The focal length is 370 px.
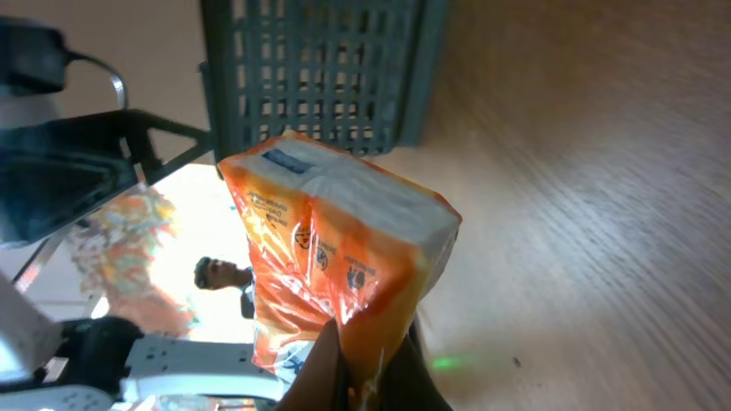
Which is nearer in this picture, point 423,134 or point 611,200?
point 611,200

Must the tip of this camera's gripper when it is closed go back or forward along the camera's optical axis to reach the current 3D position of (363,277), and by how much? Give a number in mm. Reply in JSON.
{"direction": "back", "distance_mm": 24}

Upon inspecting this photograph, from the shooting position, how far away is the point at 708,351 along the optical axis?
0.487 ft

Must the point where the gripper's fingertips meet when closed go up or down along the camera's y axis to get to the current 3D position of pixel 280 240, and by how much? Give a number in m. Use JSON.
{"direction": "up", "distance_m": 0.026}

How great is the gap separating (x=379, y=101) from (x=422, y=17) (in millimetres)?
113

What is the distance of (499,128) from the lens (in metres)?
0.318

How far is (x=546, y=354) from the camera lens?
0.245 m

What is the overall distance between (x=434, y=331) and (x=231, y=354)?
0.253 m

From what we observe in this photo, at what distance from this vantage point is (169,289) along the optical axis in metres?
3.473

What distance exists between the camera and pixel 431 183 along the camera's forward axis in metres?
0.484

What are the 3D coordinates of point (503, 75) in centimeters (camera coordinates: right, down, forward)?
(12.0, -10.9, 31.4)

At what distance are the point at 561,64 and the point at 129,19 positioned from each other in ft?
2.620

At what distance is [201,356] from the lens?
448mm

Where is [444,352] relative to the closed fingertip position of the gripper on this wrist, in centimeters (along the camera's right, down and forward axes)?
(9.4, 13.3, 32.4)

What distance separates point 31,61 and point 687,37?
36.7 centimetres

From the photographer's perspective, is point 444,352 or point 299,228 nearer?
point 299,228

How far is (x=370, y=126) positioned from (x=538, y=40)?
0.280m

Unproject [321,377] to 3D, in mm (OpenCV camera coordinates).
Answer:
(-7, 30, 64)

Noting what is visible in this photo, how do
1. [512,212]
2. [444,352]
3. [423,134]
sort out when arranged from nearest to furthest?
[512,212], [444,352], [423,134]

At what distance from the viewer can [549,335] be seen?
243mm

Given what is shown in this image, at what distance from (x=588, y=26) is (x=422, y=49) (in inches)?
10.91

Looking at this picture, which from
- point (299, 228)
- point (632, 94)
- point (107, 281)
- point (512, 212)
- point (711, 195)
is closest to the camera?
point (299, 228)

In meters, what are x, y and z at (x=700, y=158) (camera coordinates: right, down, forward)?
(0.142, -0.019, 0.154)

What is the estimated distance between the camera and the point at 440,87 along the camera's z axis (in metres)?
0.459

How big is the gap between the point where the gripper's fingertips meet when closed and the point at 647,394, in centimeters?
16.6

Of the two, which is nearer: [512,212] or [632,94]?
[632,94]

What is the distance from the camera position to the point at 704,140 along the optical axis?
0.153 metres
